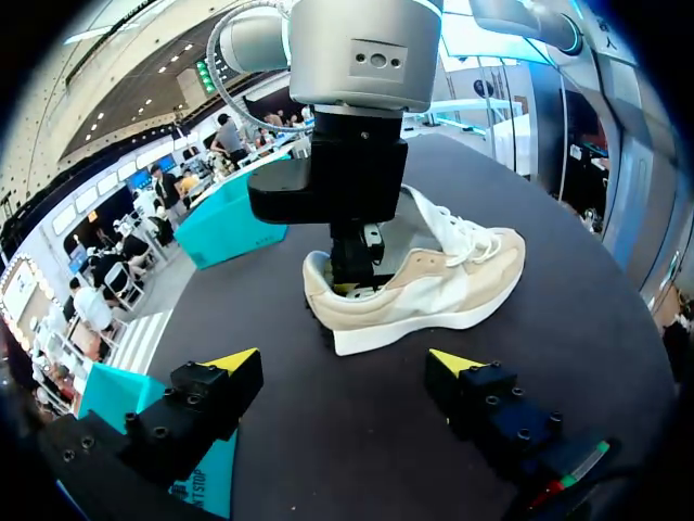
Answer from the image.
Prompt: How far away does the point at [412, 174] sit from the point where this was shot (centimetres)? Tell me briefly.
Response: Close to 59.8 cm.

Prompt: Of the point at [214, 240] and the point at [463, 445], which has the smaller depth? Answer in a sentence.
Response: The point at [463, 445] is nearer the lens.

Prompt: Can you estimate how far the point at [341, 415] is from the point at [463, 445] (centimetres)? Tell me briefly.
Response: Best guess: 13.4 cm.

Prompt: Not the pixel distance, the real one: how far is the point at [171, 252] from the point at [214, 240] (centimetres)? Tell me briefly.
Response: Around 453.9 cm.

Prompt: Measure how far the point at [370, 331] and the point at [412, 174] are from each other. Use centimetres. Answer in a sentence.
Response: That's roughly 51.5 cm.

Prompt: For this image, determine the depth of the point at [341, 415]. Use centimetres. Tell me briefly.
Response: Estimated at 21.1 cm.

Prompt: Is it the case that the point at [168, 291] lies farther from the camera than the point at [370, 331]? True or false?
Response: True.

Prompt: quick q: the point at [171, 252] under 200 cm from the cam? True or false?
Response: False.

